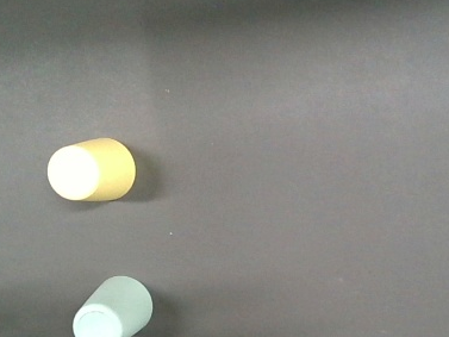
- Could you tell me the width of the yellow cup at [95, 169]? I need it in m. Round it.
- 0.07 metres
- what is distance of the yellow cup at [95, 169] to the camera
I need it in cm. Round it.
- 48 centimetres
